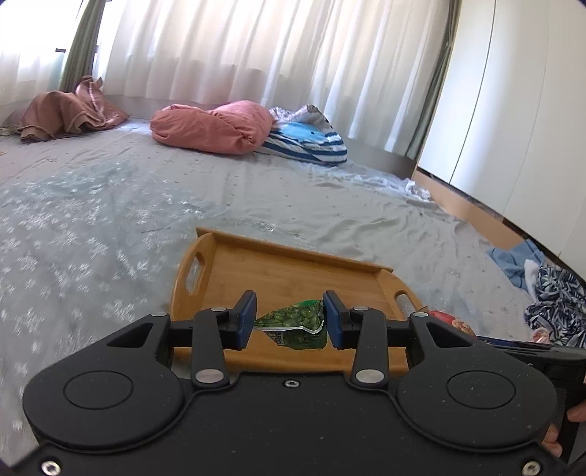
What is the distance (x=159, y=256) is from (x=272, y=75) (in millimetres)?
1425

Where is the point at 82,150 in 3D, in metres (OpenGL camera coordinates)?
(-0.698, 0.267, -0.688)

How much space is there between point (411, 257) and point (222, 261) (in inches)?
18.40

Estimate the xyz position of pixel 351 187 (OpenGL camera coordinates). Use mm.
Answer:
(245, 180, -1109)

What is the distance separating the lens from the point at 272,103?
1.50m

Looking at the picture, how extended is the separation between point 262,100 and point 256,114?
15.35 inches

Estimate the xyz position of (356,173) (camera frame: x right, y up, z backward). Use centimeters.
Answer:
(34.3, 30.5, -139.9)

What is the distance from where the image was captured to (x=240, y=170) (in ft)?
2.94

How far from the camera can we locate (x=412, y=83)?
155.0 centimetres

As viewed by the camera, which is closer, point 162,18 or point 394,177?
point 162,18

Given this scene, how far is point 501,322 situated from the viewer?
1.505ft

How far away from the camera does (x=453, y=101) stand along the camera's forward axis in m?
1.30

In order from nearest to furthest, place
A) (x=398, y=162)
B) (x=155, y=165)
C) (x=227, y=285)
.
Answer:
1. (x=227, y=285)
2. (x=155, y=165)
3. (x=398, y=162)

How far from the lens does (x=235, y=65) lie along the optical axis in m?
1.37

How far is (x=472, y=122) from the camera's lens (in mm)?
1153

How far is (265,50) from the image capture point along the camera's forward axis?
4.403ft

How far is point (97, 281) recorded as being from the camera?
0.28 metres

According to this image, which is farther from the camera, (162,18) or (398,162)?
(398,162)

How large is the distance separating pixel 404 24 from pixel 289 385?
2053 mm

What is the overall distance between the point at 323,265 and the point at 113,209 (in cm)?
40.6

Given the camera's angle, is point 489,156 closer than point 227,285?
No

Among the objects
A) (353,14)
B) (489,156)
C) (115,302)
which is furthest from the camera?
(353,14)

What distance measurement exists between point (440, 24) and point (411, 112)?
0.78 meters
